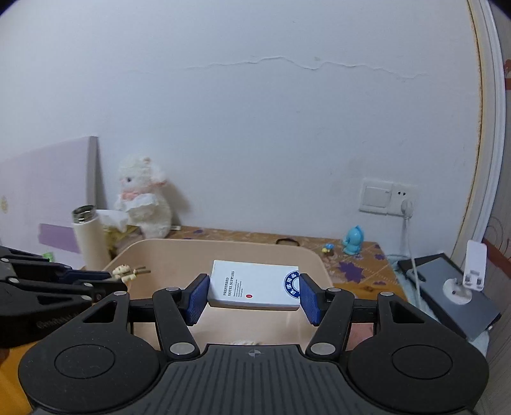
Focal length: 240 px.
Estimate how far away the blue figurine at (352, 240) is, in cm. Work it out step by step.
Actual size ≈ 7.7 cm
Edge pixels: (348, 255), (358, 225)
Size in the image = √((358 - 348)² + (255 - 225)²) = 32 px
Depth = focal length · actual size / size in the image = 240 · 7.7 / 32 = 57.8 cm
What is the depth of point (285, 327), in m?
0.355
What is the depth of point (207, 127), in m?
0.566
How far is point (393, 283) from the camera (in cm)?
45.0
